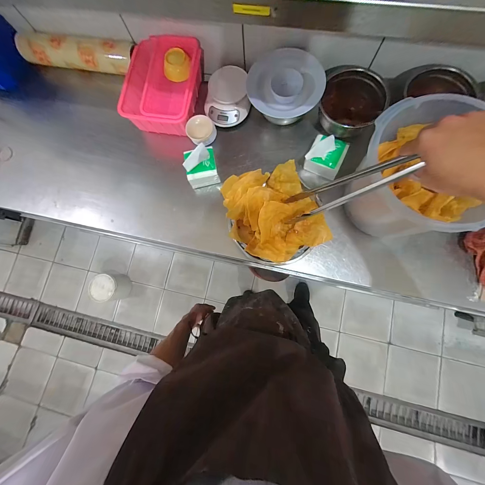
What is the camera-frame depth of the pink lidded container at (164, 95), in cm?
72.7
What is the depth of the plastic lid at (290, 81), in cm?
64.1
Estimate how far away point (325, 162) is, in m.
0.612
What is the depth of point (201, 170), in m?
0.633
